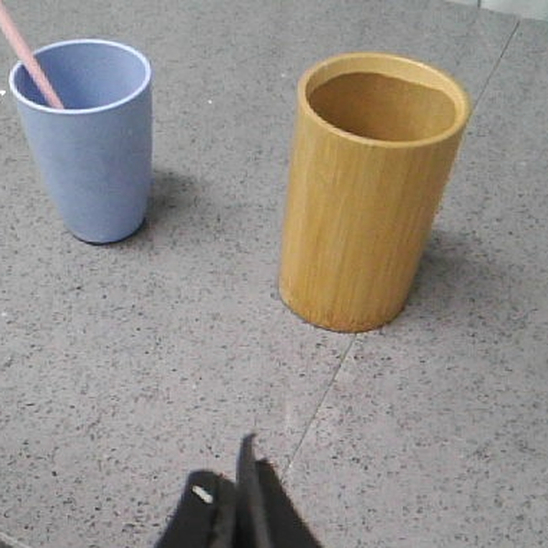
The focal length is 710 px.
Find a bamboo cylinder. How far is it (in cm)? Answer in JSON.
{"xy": [371, 192], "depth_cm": 33.5}
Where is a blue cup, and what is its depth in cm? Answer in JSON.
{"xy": [88, 140], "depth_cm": 38.8}
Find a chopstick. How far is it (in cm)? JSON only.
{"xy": [25, 53], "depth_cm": 40.2}
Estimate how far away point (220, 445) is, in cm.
36.4
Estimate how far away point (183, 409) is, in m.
0.379
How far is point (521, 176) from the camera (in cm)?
51.6
